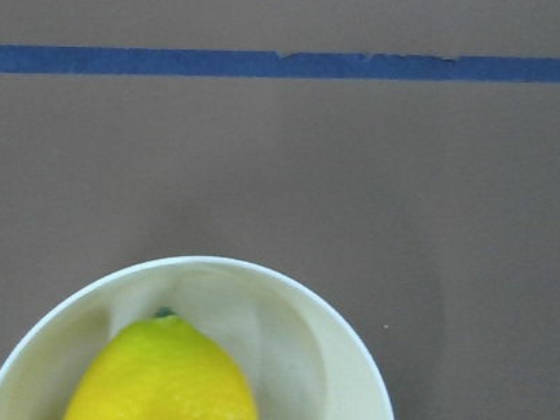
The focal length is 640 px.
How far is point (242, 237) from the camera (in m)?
0.232
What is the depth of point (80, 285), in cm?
22.5
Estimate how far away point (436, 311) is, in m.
0.239
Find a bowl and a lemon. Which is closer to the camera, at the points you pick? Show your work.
Bowl: at (370, 376), depth ≈ 19.2 cm
Lemon: at (158, 405), depth ≈ 16.1 cm
Compare the depths: 16.1 < 19.2
Answer: lemon
